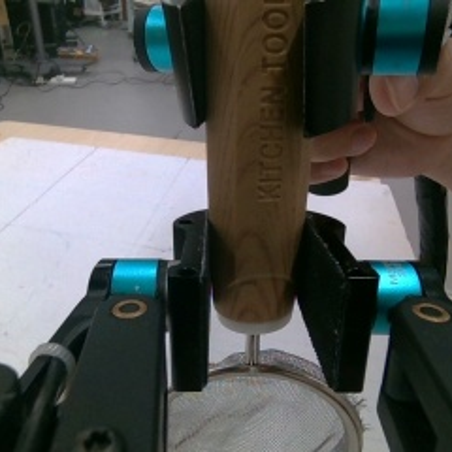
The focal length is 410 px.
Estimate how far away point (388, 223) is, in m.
0.418
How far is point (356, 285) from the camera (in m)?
0.072
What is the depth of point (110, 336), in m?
0.064
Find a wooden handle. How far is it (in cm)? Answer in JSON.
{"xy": [257, 153], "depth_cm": 8.3}
